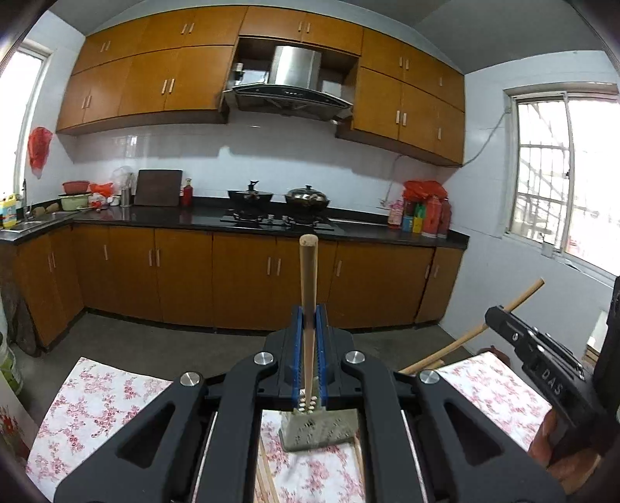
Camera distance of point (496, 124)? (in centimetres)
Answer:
Maybe 125.7 cm.
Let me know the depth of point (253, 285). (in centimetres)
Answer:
Around 141.6 cm.
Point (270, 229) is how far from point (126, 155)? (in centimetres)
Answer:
Just about 149.0 cm.
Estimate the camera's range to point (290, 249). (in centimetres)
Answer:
I'd say 139.9 cm.
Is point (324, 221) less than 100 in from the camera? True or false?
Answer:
true
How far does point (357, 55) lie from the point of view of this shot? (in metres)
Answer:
Estimated at 1.279 m.
